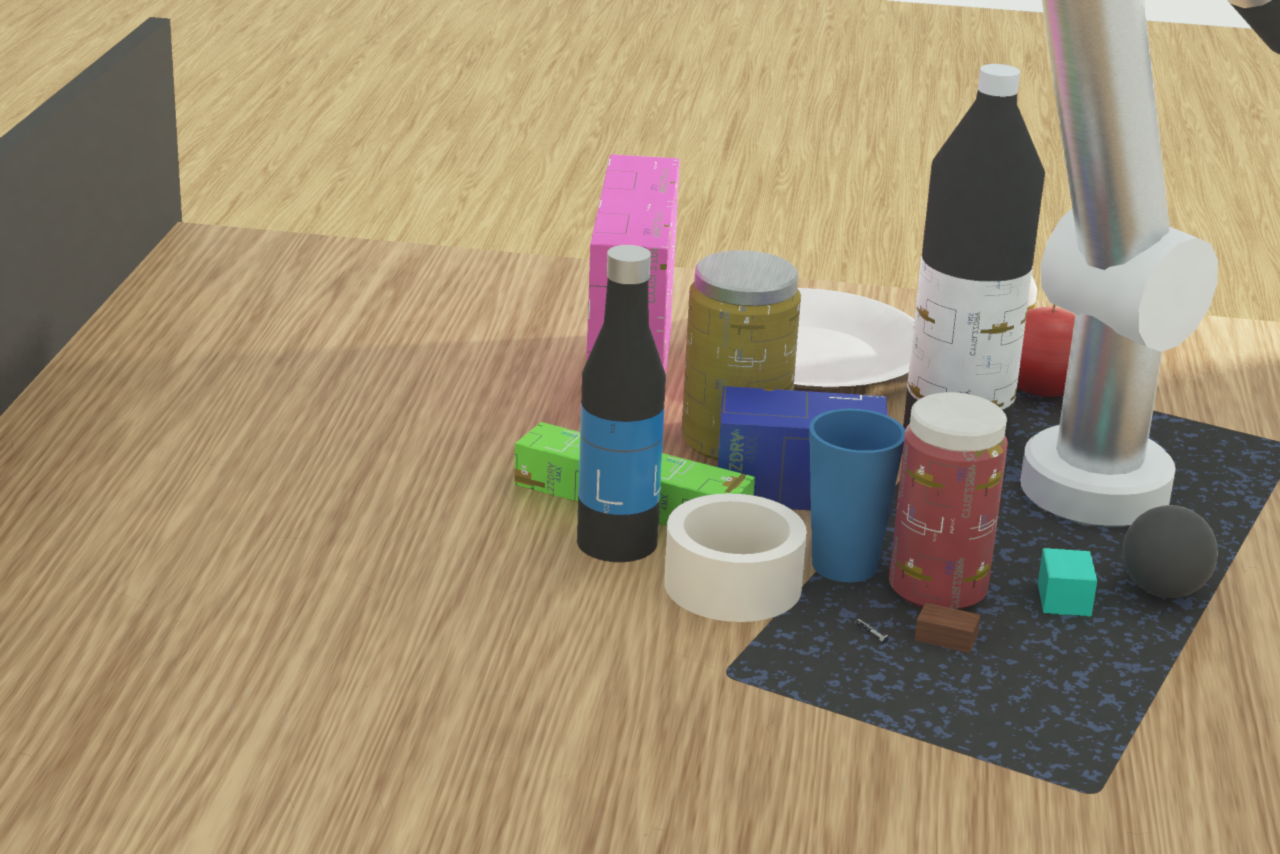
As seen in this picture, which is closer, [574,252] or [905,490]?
[905,490]

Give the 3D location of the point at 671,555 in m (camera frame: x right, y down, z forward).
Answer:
(0.022, 0.090, 1.507)

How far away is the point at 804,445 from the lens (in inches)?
63.64

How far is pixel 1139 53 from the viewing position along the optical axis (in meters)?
1.453

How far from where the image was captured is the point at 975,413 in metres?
1.479

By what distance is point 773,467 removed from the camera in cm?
162.6

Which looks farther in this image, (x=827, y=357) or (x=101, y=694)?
(x=827, y=357)

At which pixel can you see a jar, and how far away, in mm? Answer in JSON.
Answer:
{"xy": [737, 336], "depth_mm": 1652}

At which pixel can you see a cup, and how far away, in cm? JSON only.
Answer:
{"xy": [852, 490], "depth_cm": 150.7}

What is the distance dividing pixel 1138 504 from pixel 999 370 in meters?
0.158

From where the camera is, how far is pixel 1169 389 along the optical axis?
186.4 centimetres

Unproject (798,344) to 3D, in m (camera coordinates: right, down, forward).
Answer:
(0.141, -0.073, 1.906)

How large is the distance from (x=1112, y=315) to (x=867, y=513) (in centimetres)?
24.0

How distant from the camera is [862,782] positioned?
1334 mm

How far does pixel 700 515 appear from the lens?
5.070 feet

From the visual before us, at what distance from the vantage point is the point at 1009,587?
5.091ft

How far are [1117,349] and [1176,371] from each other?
0.327 m

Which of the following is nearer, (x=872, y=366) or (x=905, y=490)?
(x=905, y=490)

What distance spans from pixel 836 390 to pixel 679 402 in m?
0.140
